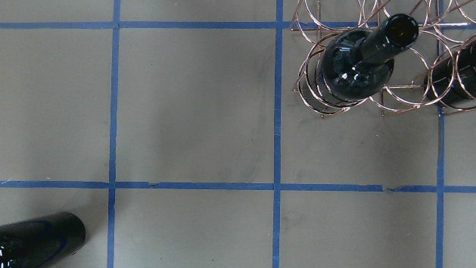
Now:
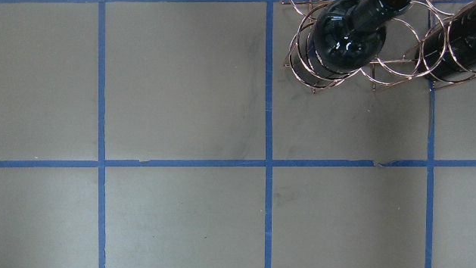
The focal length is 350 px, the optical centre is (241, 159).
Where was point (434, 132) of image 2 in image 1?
[444, 158]
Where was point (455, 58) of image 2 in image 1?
[463, 86]
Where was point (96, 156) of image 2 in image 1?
[107, 178]
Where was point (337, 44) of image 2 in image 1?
[345, 74]
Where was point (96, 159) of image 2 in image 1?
[107, 180]
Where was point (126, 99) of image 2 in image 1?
[137, 122]
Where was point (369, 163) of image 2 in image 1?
[378, 188]
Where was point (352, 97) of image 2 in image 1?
[360, 122]
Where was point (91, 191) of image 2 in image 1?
[101, 212]
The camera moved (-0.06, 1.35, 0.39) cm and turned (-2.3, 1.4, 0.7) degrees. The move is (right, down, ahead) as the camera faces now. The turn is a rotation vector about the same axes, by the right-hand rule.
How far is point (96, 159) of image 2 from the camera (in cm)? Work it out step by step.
Same point in image 1: (107, 180)
Lens distortion: small
Corrected for the turn = (107, 180) rotated by (2.3, -1.4, -0.7) degrees = (98, 168)
Parallax in y = 168 - 159 = 9 px, too small to triangulate
Depth: about 51.0 cm
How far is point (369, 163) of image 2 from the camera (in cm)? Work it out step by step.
Same point in image 1: (378, 188)
Lens distortion: small
Corrected for the turn = (378, 188) rotated by (2.3, -1.4, -0.7) degrees = (368, 172)
Parallax in y = 172 - 163 = 9 px, too small to triangulate
Depth: about 51.2 cm
